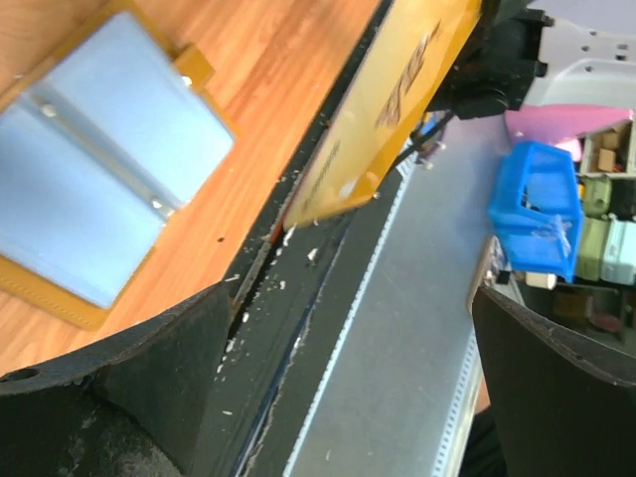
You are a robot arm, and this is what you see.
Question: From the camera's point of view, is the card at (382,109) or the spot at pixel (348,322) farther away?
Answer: the spot at pixel (348,322)

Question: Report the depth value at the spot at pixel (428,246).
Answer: around 0.555 metres

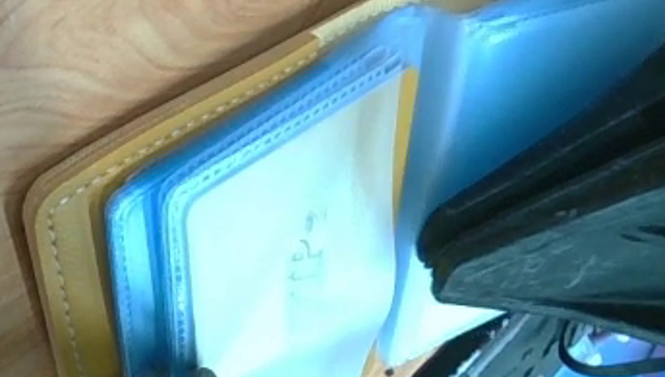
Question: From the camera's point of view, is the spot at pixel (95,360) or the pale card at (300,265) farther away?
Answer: the pale card at (300,265)

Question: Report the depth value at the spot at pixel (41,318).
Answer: around 0.120 metres

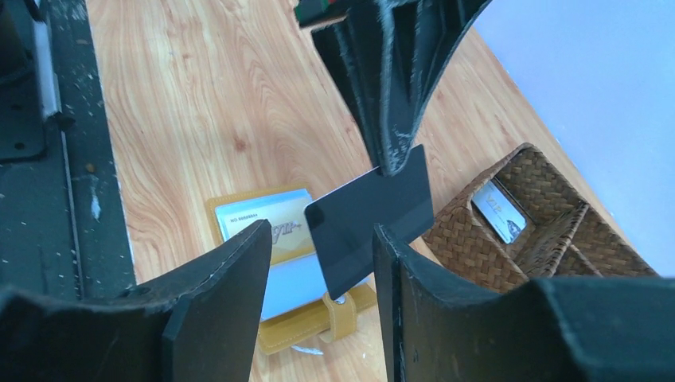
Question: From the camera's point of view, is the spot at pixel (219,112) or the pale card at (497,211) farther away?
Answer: the pale card at (497,211)

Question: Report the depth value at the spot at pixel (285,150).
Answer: around 0.379 metres

